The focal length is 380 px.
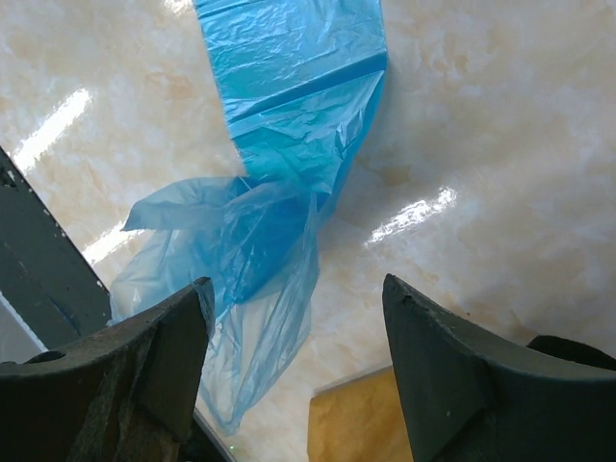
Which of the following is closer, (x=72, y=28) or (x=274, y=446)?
(x=72, y=28)

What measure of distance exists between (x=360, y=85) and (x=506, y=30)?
0.277 ft

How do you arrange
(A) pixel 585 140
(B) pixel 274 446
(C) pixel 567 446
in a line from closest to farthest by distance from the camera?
(C) pixel 567 446 → (A) pixel 585 140 → (B) pixel 274 446

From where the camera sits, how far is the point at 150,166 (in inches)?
11.50

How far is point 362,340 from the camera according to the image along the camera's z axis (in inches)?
11.78

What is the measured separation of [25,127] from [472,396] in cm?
37.5

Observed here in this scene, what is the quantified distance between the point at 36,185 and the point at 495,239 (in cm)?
37.4

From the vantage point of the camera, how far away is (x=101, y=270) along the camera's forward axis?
343 mm

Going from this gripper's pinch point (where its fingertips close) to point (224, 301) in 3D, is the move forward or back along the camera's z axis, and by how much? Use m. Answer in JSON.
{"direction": "forward", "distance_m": 0.045}

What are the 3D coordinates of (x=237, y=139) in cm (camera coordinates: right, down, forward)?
(-5.0, -6.7, 26.4)

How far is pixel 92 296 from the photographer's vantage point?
35.4 cm

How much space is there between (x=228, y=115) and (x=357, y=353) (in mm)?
208

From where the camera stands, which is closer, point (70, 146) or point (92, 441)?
point (92, 441)

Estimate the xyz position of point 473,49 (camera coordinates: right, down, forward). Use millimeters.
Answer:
(94, -105, 213)

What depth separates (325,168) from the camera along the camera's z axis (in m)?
0.254

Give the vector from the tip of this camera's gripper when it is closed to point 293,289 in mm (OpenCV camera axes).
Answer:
(-4, 9, 50)

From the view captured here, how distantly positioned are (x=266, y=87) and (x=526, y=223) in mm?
190

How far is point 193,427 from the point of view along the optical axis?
1.232 ft

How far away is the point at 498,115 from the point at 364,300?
15.4cm

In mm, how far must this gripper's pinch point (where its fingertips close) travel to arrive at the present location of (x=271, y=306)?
56

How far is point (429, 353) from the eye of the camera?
95 millimetres

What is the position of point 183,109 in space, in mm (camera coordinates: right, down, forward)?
(-89, -90, 269)

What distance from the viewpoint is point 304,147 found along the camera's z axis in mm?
253

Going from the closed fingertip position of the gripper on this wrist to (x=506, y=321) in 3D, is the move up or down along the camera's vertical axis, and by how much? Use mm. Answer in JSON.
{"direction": "down", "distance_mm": 42}

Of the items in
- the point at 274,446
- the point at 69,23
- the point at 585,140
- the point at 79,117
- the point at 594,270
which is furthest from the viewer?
the point at 274,446

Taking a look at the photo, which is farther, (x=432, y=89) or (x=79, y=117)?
(x=79, y=117)

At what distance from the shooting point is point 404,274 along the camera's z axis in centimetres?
27.1
